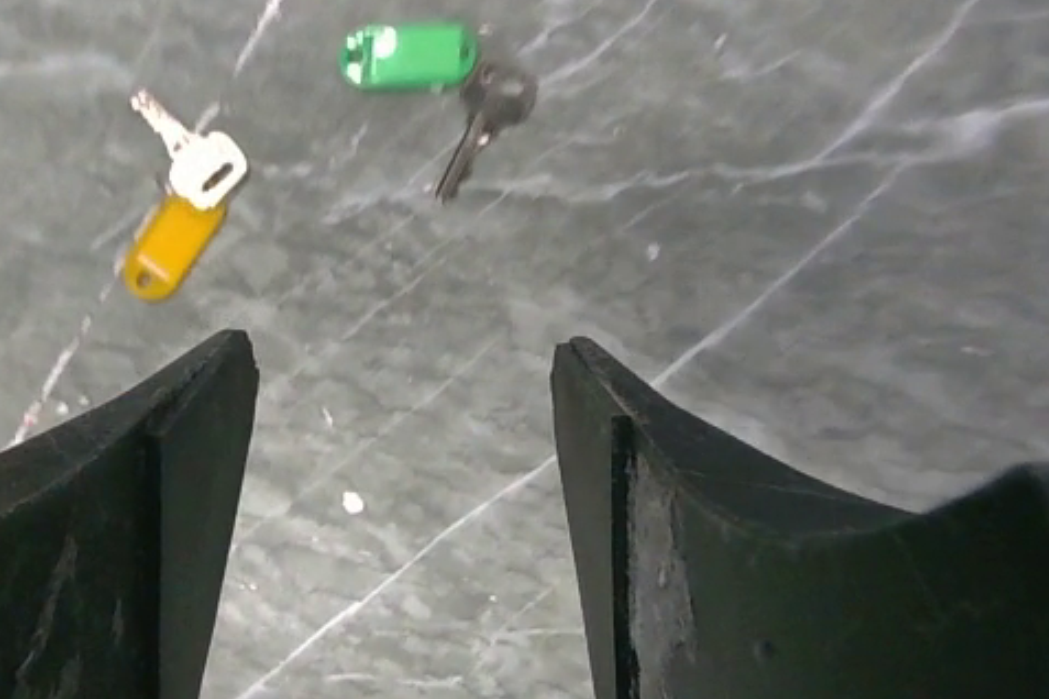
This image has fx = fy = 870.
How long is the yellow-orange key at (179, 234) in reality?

~38 mm

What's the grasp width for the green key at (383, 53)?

~23 mm

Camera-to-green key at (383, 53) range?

~305 mm

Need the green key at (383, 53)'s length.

~49 mm

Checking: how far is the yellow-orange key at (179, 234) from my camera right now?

~308 mm

